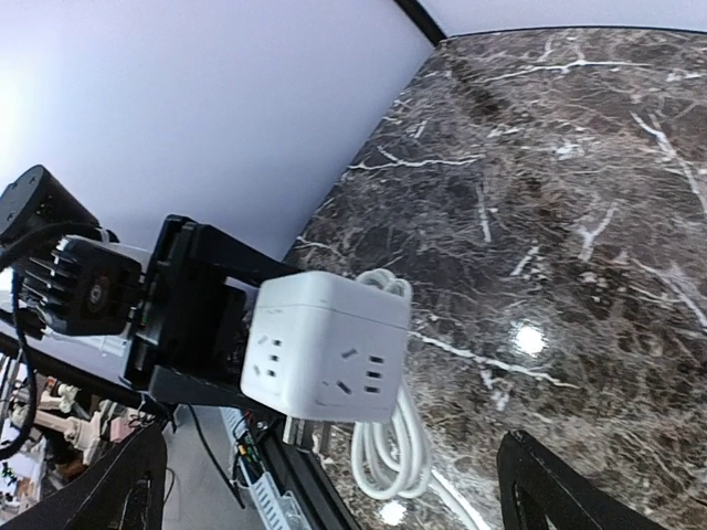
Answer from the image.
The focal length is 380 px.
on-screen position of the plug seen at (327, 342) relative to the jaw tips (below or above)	above
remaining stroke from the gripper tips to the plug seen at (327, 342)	53 mm
